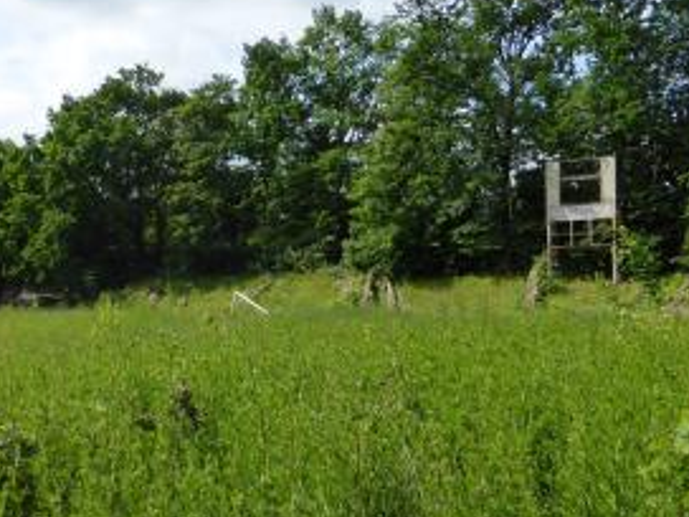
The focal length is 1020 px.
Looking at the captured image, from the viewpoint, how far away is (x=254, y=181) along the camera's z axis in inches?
1928

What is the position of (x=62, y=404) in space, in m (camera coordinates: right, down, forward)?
(-1.80, 0.93, 6.39)

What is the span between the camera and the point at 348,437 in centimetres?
541

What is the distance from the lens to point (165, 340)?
9750 mm

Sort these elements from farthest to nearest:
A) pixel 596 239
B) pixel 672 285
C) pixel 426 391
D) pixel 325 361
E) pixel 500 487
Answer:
pixel 596 239 > pixel 672 285 > pixel 325 361 > pixel 426 391 > pixel 500 487

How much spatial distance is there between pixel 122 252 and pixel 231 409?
47.1 metres

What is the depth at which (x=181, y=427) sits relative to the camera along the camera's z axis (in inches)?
238

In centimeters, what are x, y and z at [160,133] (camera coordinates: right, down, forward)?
(-970, -662, 5307)

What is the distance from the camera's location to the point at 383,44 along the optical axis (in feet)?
137

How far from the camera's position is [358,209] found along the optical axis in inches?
1553

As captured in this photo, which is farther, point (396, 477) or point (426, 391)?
point (426, 391)

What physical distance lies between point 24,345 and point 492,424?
6.05 metres

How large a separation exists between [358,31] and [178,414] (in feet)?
137

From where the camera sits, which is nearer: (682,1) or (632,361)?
(632,361)

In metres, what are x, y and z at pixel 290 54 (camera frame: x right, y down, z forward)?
(-2.61, -9.65, 48.07)

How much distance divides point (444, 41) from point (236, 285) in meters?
13.9

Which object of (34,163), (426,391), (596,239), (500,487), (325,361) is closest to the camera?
(500,487)

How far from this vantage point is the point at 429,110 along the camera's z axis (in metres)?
38.7

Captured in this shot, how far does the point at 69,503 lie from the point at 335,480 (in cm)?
138

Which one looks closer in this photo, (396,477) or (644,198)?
(396,477)

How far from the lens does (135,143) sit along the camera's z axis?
5231cm

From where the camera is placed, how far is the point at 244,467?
526 centimetres

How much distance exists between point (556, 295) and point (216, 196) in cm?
2482
